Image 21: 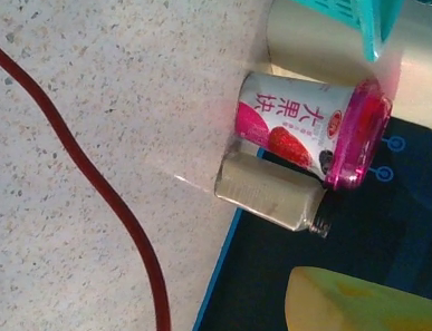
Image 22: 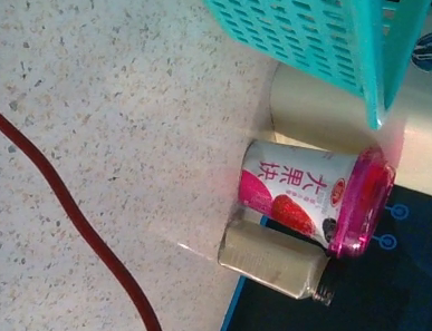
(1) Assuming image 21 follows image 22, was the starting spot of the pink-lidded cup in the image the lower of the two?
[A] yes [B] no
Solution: A
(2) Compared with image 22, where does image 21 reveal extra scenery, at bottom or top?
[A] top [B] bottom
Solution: B
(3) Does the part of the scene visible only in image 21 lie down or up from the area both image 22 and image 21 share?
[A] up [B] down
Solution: B
